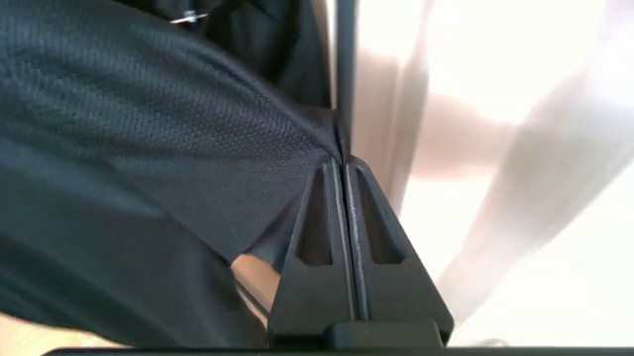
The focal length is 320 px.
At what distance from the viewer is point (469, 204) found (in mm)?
625

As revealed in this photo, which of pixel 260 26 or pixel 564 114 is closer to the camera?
pixel 564 114

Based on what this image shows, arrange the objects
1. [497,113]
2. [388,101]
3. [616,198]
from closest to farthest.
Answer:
[616,198], [497,113], [388,101]

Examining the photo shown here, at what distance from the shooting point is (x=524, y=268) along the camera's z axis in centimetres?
52.1

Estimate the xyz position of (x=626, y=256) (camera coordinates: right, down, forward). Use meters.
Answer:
(0.405, 0.101, 0.406)

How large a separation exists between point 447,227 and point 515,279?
6.92 inches

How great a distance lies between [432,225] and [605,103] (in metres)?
0.427

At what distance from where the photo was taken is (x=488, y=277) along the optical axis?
24.63 inches

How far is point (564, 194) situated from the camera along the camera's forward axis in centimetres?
41.0

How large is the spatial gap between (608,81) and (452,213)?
1.251ft

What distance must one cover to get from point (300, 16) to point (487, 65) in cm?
31.5

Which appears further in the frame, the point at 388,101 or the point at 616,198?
the point at 388,101

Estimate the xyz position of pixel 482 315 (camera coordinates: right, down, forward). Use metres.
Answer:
(0.380, 0.309, 0.710)

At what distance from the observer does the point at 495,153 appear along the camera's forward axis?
1.694ft

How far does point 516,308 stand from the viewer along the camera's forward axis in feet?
2.058

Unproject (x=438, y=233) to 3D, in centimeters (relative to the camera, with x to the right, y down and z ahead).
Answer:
(28.5, 12.7, 73.2)

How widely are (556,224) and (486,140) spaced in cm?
15.6

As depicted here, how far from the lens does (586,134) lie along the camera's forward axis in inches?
14.23

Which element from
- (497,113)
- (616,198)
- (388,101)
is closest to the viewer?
(616,198)

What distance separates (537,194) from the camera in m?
0.458

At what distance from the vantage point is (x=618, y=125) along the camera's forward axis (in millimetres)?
324

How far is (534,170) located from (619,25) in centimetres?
20.5

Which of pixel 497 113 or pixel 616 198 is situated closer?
pixel 616 198
